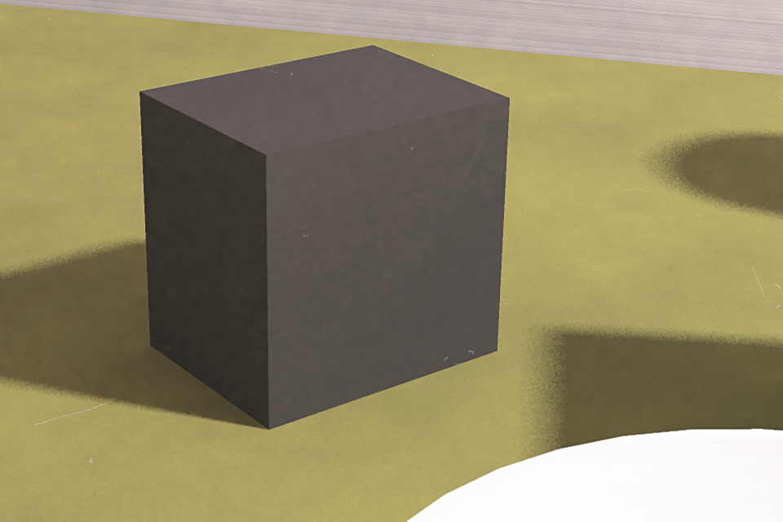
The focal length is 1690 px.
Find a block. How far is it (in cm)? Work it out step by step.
Location: (323, 227)
Edge pixels: (146, 244), (502, 229)
Span in the image = √((502 − 146)² + (244 − 229)²) = 356 px
True span ≈ 8.4 cm
Depth = focal length × true span ÷ span in the image = 1690 × 8.4 ÷ 356 = 39.9 cm
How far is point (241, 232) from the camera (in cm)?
36.2
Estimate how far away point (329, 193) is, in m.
0.36
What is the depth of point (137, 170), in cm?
52.0
